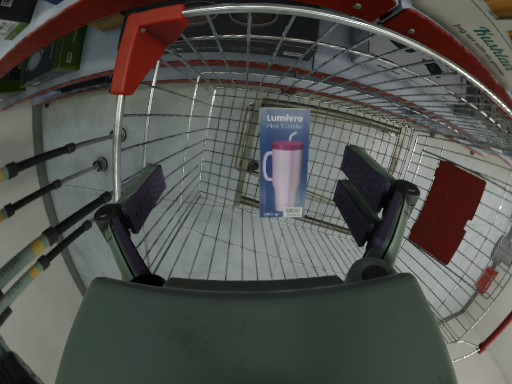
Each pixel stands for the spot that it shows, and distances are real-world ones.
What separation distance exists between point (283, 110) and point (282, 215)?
0.235 m

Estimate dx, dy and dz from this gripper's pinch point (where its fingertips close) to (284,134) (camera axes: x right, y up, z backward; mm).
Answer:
(61, 106, -270)

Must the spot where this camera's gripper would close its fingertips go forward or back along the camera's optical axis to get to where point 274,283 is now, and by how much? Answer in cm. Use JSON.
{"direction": "back", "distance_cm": 8.6}

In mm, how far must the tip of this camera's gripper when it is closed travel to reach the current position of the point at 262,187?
312

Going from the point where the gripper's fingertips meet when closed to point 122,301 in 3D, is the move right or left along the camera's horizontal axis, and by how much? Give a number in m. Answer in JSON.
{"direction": "left", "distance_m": 0.025}

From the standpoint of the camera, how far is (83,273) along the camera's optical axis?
1.427 m

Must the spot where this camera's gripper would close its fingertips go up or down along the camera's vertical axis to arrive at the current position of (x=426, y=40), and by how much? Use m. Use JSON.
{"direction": "up", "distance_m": 0.177}

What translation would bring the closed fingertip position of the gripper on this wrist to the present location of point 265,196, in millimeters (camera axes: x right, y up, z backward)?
(24, -22, -320)

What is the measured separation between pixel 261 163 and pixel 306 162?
0.317 ft

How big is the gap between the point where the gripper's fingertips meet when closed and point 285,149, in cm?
29.8

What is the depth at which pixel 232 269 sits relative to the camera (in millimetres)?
1280

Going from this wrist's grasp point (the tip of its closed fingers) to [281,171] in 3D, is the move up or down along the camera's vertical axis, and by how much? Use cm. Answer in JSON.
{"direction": "up", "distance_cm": 3.2}

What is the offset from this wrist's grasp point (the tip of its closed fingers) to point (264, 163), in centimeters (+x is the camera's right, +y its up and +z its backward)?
(2.1, 4.8, -29.3)

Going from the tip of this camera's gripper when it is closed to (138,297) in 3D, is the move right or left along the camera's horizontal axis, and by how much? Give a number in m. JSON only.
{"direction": "left", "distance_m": 0.022}

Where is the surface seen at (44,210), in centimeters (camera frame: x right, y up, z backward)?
(-182.6, -16.0, -104.6)

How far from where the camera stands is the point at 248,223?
114.9 centimetres

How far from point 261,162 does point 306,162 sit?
0.097 m

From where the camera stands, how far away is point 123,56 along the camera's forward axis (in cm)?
11.0

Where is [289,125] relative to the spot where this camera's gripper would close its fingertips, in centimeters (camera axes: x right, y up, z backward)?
(7.1, 12.4, -26.3)

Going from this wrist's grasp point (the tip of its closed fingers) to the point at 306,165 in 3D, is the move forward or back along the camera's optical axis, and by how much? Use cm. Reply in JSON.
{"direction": "forward", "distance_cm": 29.2}
